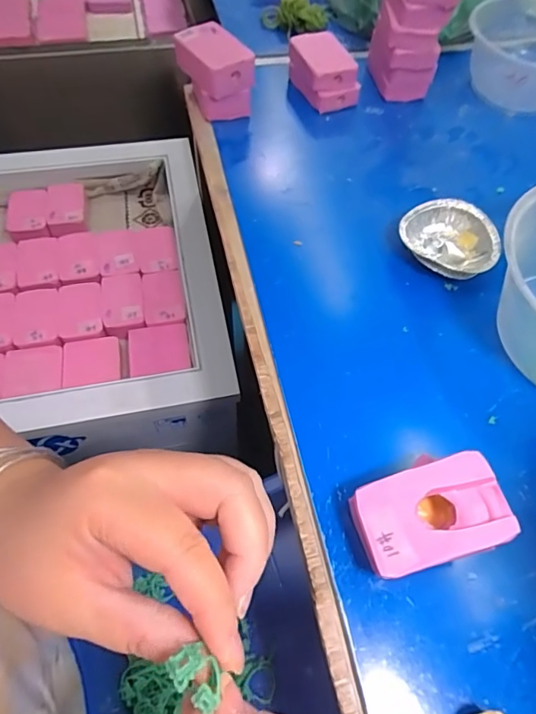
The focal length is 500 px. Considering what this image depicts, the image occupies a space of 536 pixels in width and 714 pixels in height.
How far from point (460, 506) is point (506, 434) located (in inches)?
3.39

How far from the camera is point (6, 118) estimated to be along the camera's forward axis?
0.754 meters

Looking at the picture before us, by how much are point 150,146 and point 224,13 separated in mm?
188

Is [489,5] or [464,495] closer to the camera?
[464,495]

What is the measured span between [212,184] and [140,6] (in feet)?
2.017

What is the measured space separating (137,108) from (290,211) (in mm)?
512

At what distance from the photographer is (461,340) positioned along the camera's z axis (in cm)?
34.9

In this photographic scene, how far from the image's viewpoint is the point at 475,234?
0.375m

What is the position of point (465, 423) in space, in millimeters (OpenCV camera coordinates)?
(127, 41, 315)

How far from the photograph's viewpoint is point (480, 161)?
17.69 inches

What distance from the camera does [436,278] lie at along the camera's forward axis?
376 mm

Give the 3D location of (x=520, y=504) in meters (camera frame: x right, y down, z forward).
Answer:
(0.149, 0.086, 0.292)

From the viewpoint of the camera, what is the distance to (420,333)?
13.81 inches

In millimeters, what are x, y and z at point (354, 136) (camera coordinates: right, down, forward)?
(83, -212, 466)

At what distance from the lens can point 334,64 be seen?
0.448m

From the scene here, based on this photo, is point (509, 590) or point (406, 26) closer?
point (509, 590)

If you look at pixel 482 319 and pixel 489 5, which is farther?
pixel 489 5

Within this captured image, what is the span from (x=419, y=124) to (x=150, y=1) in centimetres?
61.7

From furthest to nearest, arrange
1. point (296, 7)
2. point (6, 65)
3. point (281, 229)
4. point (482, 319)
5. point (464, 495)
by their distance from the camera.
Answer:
point (6, 65) → point (296, 7) → point (281, 229) → point (482, 319) → point (464, 495)

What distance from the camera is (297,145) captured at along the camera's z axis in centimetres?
45.7

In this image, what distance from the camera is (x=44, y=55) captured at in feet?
2.186

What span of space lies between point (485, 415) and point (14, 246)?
549 millimetres

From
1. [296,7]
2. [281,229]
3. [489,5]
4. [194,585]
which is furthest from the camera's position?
[296,7]
